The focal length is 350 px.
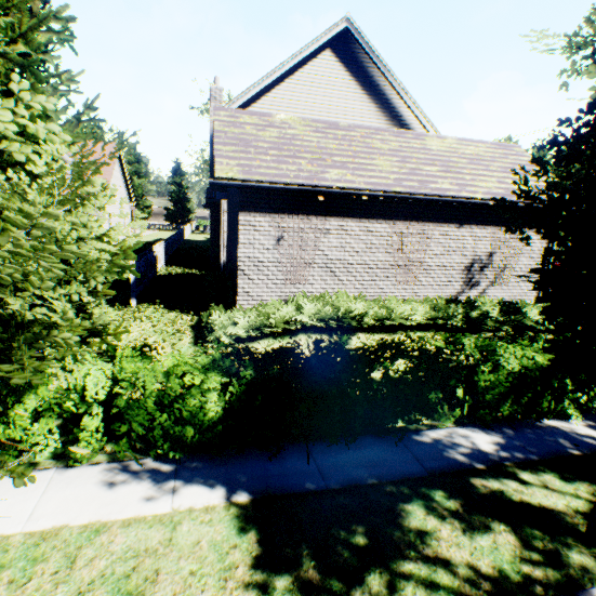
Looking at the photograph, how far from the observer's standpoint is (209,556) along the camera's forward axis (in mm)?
4083

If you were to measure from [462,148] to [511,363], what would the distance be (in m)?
8.39

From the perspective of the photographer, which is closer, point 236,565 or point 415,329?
point 236,565

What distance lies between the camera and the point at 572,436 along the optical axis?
710 cm

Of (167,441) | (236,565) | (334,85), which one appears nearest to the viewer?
(236,565)

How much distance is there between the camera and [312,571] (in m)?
4.00

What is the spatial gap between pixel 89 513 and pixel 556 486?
22.8 feet

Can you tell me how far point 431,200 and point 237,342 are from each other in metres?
6.51

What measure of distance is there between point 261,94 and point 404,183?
9.07 meters

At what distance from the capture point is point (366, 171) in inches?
385

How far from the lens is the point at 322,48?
15.3 metres

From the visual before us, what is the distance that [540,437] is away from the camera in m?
6.99

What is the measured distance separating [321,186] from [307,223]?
1.01 m

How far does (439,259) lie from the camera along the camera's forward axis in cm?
1056

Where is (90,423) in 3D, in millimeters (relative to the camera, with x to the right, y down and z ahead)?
(-3049, 1833, 5027)

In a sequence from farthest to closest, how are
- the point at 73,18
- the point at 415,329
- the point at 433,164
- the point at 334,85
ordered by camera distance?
the point at 334,85 > the point at 433,164 > the point at 415,329 > the point at 73,18

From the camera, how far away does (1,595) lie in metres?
3.51

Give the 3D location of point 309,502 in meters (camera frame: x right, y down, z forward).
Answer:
(0.17, 2.91, 4.98)

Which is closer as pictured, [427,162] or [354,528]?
[354,528]

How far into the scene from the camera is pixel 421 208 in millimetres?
10026

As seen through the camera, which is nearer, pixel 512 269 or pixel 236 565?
pixel 236 565

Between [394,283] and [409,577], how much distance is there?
745cm

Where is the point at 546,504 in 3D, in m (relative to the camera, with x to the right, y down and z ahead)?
(3.68, 3.05, 5.26)
